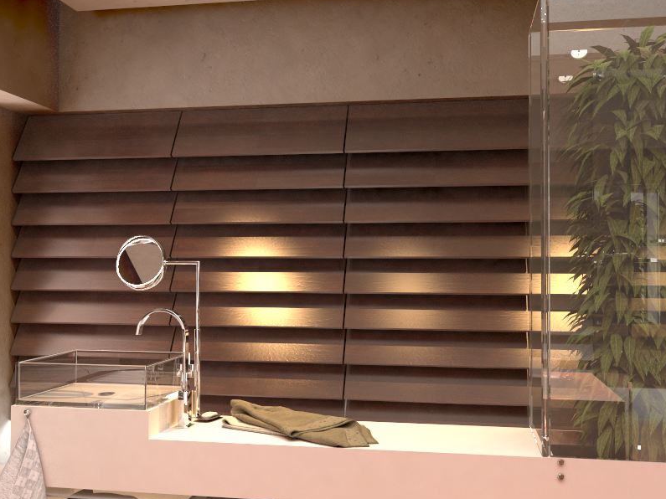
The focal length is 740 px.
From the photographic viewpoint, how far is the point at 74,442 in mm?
2128

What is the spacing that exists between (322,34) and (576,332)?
8.88 ft

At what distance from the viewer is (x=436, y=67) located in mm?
3996

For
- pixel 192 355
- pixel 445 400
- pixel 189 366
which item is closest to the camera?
pixel 189 366

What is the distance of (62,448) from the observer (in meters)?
2.13

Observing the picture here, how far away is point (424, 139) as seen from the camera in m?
3.95

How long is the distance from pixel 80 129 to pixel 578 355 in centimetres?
341

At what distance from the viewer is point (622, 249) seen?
1.88 m

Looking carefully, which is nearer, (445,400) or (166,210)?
(445,400)

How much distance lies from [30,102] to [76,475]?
2.66 m

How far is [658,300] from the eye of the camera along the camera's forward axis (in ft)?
6.10

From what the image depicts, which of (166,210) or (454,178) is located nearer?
(454,178)

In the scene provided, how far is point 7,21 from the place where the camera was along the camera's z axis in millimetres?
3886

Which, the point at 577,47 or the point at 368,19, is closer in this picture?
the point at 577,47

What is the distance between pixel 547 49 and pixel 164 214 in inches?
108

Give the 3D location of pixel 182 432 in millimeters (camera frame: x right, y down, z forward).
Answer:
(-441, 535, 2173)

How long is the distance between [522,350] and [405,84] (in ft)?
5.07

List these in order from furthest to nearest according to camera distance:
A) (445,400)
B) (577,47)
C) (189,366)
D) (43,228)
1. (43,228)
2. (445,400)
3. (189,366)
4. (577,47)

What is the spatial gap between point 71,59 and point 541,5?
3250 mm

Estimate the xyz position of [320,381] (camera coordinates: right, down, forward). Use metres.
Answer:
(-0.07, 0.72, 4.03)

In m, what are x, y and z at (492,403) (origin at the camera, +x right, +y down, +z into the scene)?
(0.82, 0.80, 3.83)

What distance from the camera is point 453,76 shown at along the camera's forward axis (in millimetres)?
3980

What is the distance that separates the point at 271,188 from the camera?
13.4 ft
